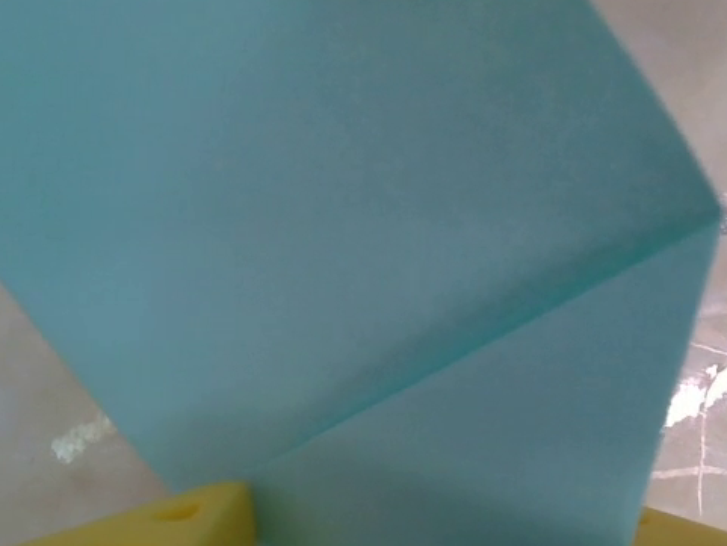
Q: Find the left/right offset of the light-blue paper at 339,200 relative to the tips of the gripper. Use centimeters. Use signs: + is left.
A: 1.0
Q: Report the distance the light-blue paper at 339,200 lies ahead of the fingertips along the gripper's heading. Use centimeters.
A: 2.4
